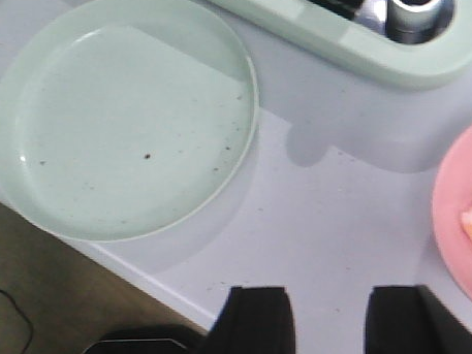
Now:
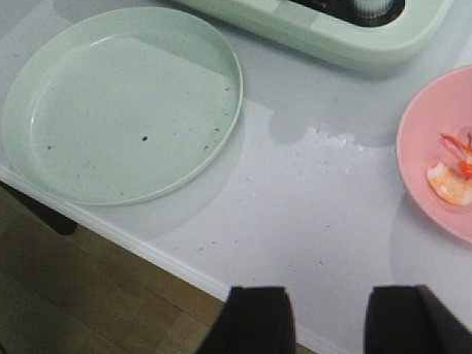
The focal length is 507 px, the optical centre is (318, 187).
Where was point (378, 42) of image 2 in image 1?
[418, 66]
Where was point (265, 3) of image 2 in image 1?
[288, 7]
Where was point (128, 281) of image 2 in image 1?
hidden
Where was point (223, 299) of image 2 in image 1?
hidden
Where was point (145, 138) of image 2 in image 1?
[147, 156]
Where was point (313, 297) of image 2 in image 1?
[330, 349]
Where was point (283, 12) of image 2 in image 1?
[308, 20]
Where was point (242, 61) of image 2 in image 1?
[256, 61]
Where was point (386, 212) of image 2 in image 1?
[414, 254]
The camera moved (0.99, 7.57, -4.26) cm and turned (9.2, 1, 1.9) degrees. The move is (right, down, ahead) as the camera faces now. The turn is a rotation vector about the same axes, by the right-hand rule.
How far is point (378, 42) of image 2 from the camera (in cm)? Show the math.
In image 1: (418, 66)
Lens distortion: small
With the camera's turn undone = (418, 66) rotated by (-9.2, -1, -1.9) degrees = (404, 147)
Parallax in y = 147 - 42 = 105 px
Pixels from centre = 147 - 187 = -40 px
Depth = (focal length · move down - pixels from centre · move ahead) / parallax = (507 · 7.57 - (-40) · (-4.26)) / 105 = (3837.99 - 170.4) / 105 = 3667.59 / 105 = 34.9 cm
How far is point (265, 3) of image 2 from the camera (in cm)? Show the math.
In image 1: (288, 7)
Lens distortion: small
With the camera's turn undone = (288, 7) rotated by (-9.2, -1, -1.9) degrees = (276, 95)
Parallax in y = 95 - 3 = 92 px
Pixels from centre = 95 - 187 = -92 px
Depth = (focal length · move down - pixels from centre · move ahead) / parallax = (507 · 7.57 - (-92) · (-4.26)) / 92 = (3837.99 - 391.92) / 92 = 3446.07 / 92 = 37.5 cm
